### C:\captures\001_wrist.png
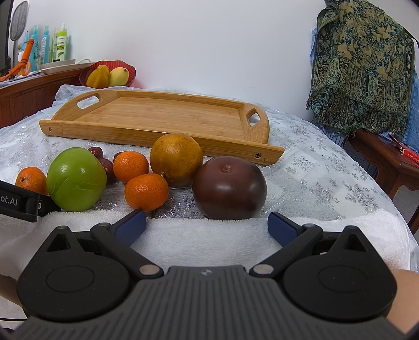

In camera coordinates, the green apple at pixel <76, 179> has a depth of 129 mm.
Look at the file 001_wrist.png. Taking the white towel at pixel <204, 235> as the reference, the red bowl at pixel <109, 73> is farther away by 417 mm.
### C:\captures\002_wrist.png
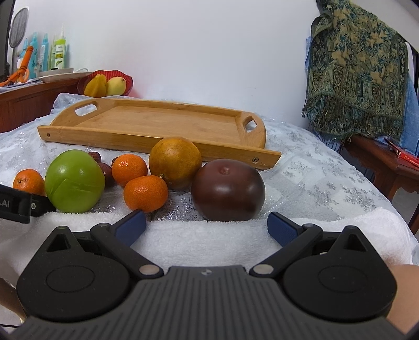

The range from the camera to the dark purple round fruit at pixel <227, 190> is 150 mm.
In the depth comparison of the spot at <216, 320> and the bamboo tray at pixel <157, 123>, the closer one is the spot at <216, 320>.
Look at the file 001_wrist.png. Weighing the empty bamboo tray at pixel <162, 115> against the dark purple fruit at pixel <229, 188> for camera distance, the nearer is the dark purple fruit.
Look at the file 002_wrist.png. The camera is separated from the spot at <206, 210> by 155 mm.
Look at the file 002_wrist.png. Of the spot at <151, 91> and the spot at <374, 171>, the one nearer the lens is the spot at <374, 171>.
